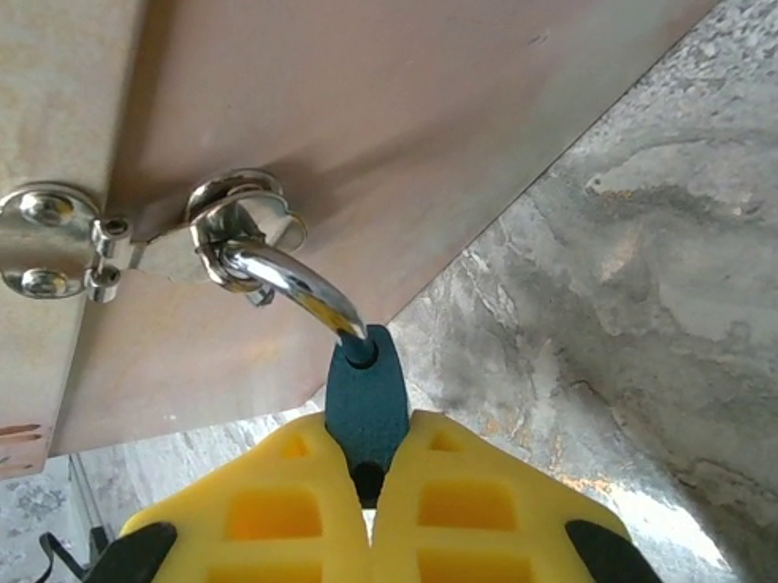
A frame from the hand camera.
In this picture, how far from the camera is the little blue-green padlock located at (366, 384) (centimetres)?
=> 8.9 centimetres
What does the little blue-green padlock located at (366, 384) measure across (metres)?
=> 0.012 metres
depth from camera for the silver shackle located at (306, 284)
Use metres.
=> 0.077 metres
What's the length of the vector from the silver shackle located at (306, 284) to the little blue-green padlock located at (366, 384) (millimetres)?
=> 21 millimetres
